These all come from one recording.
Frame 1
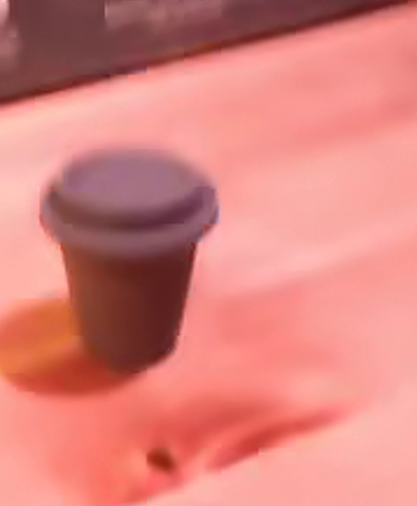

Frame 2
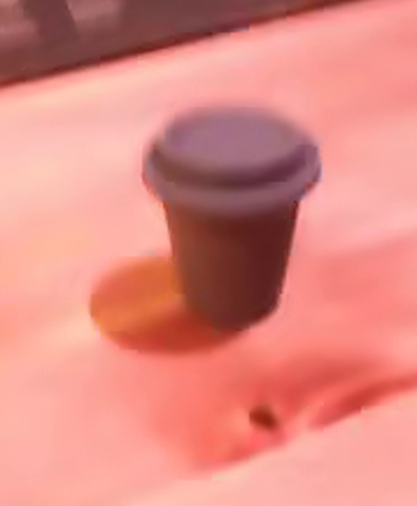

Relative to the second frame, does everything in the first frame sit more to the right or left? left
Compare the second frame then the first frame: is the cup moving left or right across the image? left
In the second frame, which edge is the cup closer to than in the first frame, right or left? right
